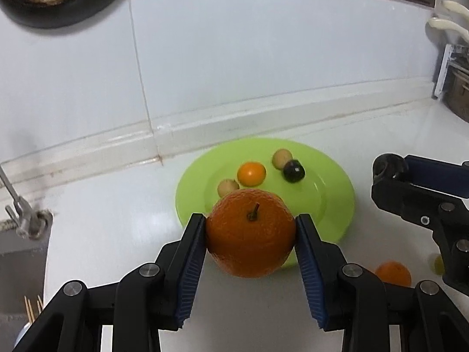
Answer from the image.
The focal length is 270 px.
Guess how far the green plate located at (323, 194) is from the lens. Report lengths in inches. Around 12.7 inches
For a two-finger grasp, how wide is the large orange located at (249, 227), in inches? Around 1.5 inches
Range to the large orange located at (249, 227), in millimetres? Around 101 millimetres
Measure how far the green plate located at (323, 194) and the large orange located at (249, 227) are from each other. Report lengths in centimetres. Around 24.2 centimetres
